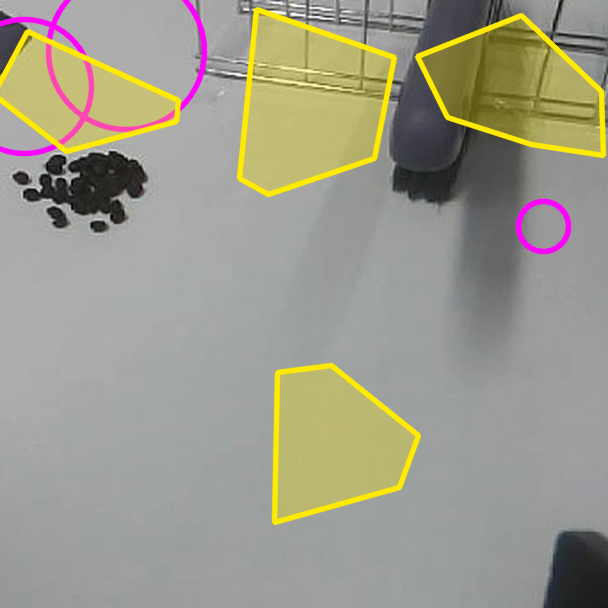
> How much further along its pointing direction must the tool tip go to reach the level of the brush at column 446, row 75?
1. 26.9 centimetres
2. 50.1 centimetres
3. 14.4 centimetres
1. 26.9 centimetres
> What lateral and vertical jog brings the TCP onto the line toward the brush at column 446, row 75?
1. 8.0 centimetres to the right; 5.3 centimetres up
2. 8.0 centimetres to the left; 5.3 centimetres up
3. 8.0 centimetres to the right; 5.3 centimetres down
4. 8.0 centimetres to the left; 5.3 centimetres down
1. 8.0 centimetres to the right; 5.3 centimetres up
